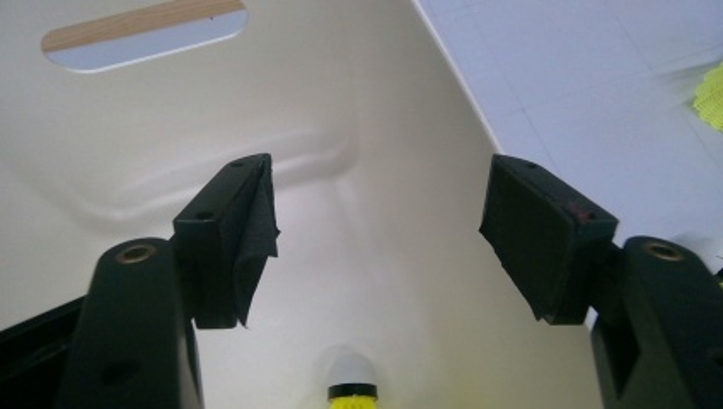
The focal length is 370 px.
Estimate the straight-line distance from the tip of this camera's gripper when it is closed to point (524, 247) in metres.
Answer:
0.042

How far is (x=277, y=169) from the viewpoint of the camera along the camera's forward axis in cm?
25.1

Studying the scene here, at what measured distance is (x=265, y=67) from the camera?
0.204 m

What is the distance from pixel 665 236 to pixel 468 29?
211 mm

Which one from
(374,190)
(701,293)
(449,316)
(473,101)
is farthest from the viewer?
(473,101)

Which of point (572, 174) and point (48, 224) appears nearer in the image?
point (48, 224)

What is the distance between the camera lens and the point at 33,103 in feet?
0.556

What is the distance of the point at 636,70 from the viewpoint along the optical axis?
0.297 metres

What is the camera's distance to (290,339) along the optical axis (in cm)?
22.0

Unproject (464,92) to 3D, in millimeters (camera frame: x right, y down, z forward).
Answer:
(78, -85, 280)

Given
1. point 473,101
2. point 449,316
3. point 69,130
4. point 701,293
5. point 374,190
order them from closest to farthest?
point 701,293
point 69,130
point 449,316
point 374,190
point 473,101

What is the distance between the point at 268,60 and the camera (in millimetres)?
201

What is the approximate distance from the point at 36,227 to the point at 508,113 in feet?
1.020

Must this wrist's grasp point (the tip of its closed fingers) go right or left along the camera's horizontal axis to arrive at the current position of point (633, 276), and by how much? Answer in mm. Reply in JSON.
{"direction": "right", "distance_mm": 44}

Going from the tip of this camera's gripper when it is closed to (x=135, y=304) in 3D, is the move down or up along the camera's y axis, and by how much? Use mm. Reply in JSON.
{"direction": "down", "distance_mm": 21}

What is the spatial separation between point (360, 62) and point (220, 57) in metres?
0.092

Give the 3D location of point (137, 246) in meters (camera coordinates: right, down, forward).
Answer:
(-0.046, 0.008, 0.075)

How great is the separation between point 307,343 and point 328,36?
0.179m

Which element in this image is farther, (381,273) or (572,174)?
(572,174)

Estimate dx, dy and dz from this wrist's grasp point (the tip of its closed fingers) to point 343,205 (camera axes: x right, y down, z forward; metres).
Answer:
(-0.017, 0.005, 0.139)

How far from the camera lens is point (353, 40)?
0.749ft

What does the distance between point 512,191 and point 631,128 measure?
0.258 metres

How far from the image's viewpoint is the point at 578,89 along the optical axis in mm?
288

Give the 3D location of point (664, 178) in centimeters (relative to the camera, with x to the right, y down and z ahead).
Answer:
(22.3, -2.0, 27.0)

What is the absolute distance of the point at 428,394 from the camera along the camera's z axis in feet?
0.710

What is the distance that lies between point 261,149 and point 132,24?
0.106 metres
